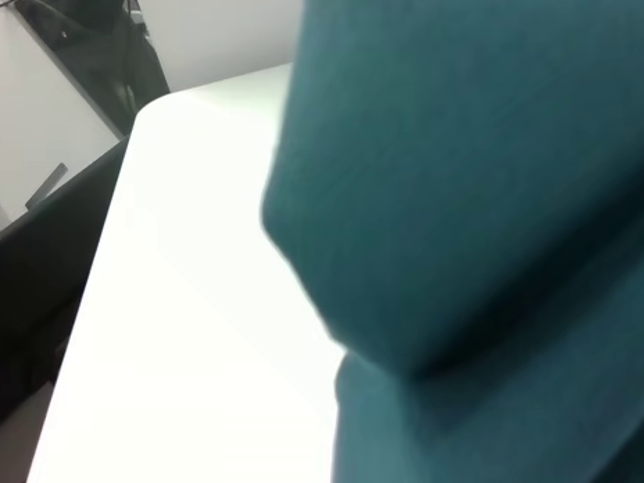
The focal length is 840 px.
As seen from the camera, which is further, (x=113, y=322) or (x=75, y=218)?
(x=75, y=218)

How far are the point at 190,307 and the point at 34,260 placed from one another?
219mm

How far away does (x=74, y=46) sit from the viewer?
1302 millimetres

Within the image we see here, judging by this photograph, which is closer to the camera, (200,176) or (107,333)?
(107,333)

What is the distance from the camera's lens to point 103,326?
1.281 ft

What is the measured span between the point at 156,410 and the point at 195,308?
0.06m

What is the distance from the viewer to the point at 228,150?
51.9 centimetres

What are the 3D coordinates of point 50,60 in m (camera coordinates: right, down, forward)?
(-0.412, -0.276, 1.276)

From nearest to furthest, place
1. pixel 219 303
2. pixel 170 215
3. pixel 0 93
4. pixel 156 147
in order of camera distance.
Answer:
pixel 219 303 → pixel 170 215 → pixel 156 147 → pixel 0 93

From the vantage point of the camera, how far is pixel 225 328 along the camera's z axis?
365mm

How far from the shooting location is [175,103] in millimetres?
607

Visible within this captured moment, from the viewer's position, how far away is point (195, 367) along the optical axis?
1.144ft

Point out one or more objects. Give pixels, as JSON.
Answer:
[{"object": "shirt", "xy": [521, 151]}]

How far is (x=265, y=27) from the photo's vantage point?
63.2 centimetres

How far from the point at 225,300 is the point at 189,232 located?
73mm

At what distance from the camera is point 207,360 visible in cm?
35.0

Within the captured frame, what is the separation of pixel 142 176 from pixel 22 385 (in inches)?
8.24

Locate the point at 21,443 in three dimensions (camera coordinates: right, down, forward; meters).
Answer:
(-0.217, 0.145, 0.617)
